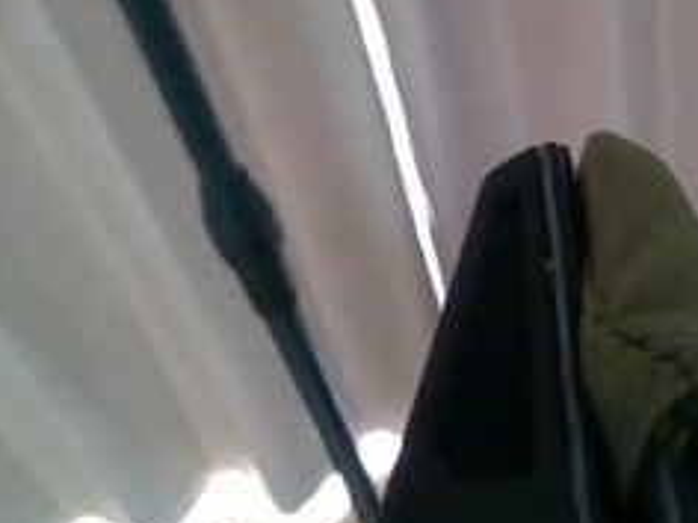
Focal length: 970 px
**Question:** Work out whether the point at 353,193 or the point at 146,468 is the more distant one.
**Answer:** point at 146,468

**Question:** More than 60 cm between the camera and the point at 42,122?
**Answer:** yes

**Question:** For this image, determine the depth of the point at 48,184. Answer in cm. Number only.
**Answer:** 83.6

